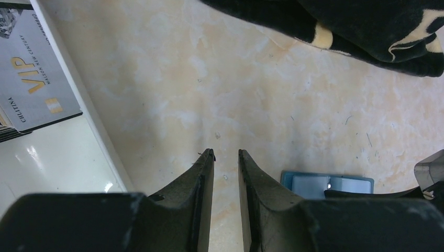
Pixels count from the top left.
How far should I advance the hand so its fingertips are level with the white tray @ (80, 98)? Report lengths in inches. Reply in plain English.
The remaining forward travel before the fingers are even with the white tray @ (80, 98) is 2 in.
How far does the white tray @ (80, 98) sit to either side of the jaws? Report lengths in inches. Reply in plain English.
Compared with the fingertips, the white tray @ (80, 98) sits off to the side by 5 in to the left.
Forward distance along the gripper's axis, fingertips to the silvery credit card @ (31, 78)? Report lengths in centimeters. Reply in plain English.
In the gripper's forward direction, the gap from the tips to the silvery credit card @ (31, 78) measures 5 cm.
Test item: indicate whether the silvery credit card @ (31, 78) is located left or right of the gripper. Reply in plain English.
To center on the silvery credit card @ (31, 78), the arm must translate left.
